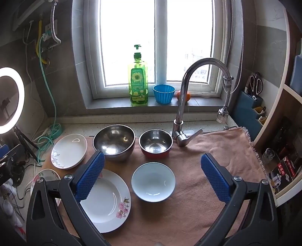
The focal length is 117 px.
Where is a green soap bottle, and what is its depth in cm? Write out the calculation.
Position in the image: (138, 83)
Edges: (127, 75), (147, 74)
Span in the image = sqrt((147 - 127)**2 + (75 - 74)**2) = 20 px
True span ~ 8.8 cm
Depth = focal length * true span / span in the image = 117 * 8.8 / 20 = 51.5 cm
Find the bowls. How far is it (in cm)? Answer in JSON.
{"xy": [114, 140], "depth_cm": 40.1}
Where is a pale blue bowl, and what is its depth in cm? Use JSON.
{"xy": [153, 181], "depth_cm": 29.9}
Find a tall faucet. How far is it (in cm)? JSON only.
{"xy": [182, 98], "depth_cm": 36.6}
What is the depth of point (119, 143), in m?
0.396
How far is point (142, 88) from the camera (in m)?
0.518
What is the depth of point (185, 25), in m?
0.455
